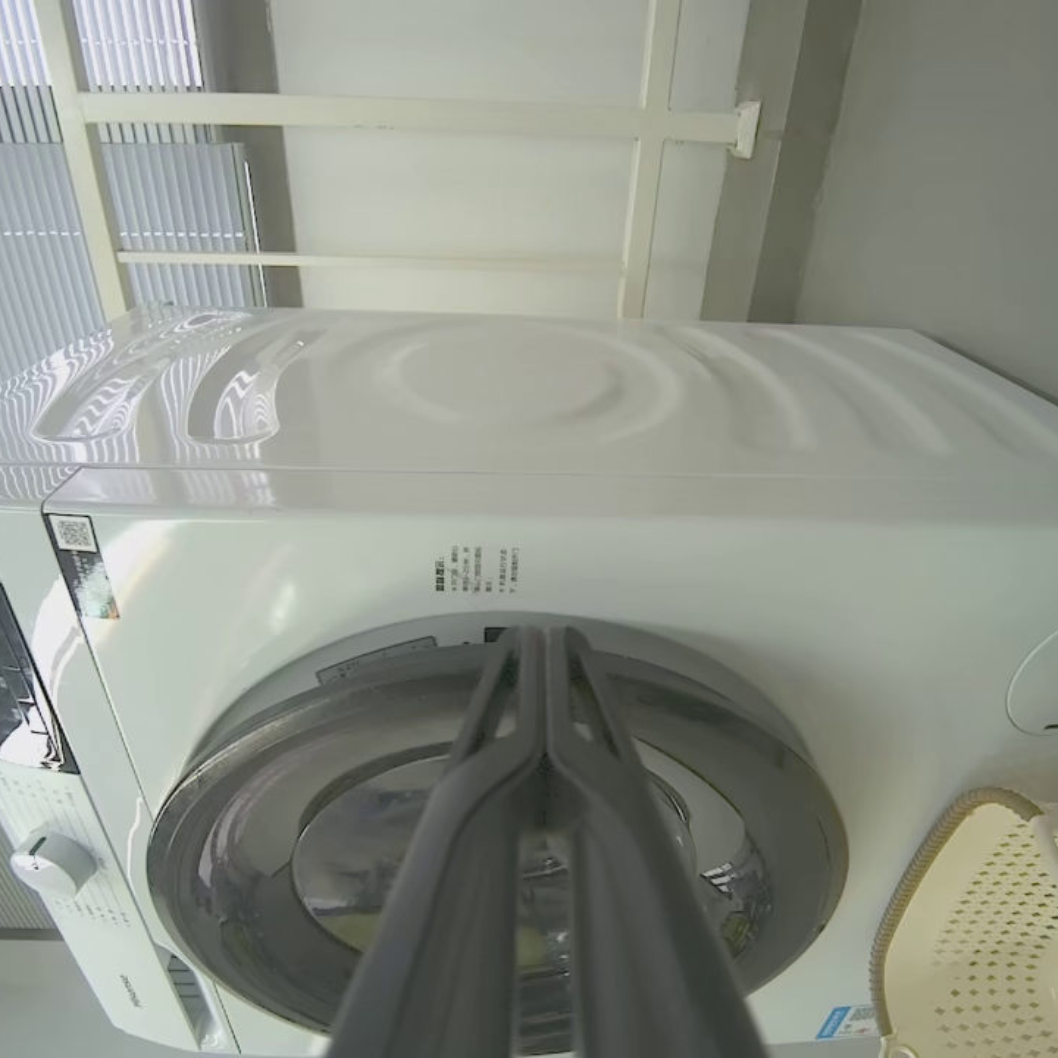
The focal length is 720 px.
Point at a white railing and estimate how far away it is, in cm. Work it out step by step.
Location: (644, 122)
Opposite edges: (66, 158), (661, 158)
Apparent size = 661 - 66 = 595 px
Actual size ≈ 78.9 cm
Depth = focal length · actual size / apparent size = 720 · 78.9 / 595 = 95.5 cm
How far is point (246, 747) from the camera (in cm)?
37.8
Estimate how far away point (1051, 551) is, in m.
0.380
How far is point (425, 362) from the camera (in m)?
0.544
